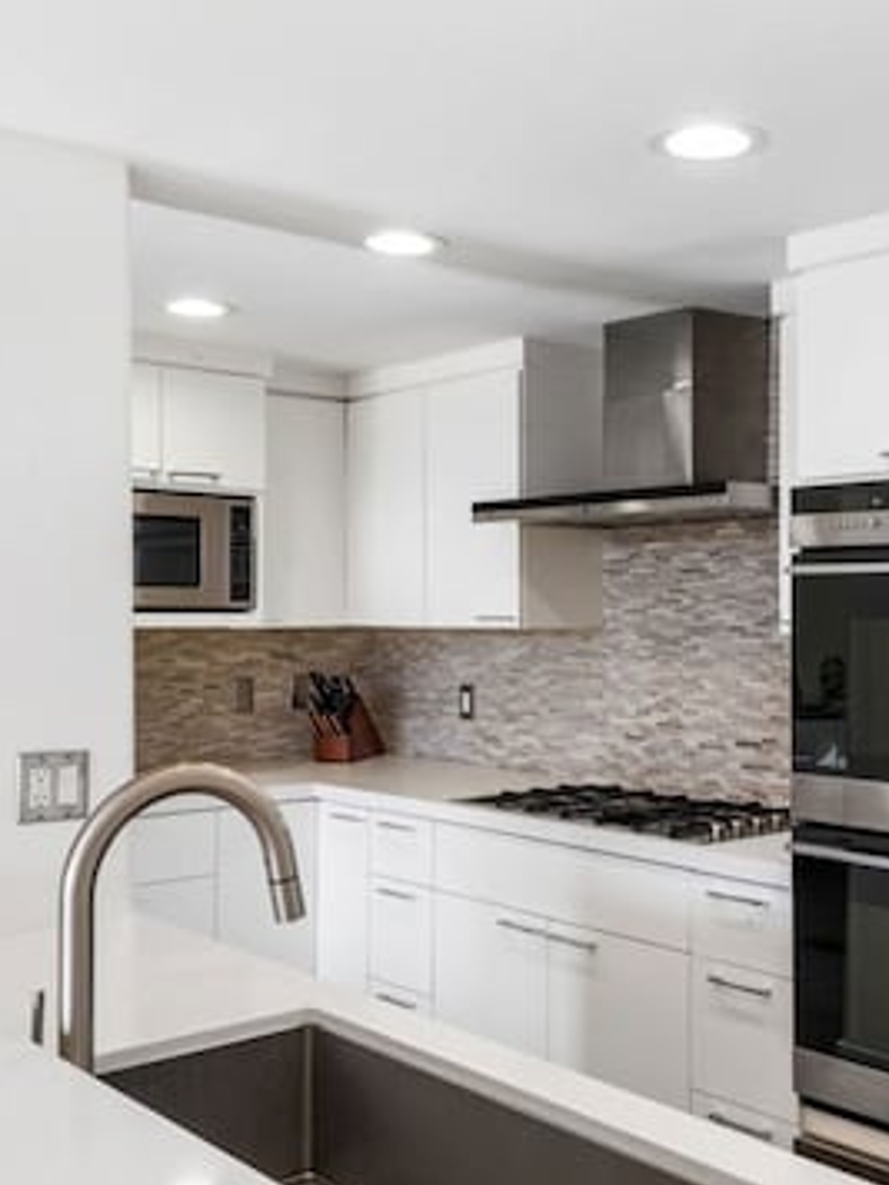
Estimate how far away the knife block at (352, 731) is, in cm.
484.4
